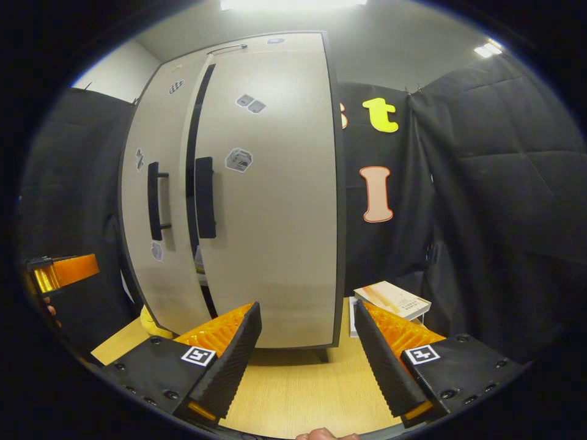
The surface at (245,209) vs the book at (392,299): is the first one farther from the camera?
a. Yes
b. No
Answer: b.
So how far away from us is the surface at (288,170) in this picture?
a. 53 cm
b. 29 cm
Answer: b.
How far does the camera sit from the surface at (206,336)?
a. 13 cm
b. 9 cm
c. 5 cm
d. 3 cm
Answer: b.
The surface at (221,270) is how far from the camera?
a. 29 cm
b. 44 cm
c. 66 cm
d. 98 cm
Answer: a.
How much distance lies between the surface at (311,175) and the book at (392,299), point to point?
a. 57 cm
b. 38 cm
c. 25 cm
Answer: a.
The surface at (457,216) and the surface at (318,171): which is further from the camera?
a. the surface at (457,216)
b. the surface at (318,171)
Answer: a.
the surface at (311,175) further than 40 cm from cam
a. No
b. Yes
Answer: a.
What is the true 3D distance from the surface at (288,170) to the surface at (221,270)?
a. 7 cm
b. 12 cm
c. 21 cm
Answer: c.
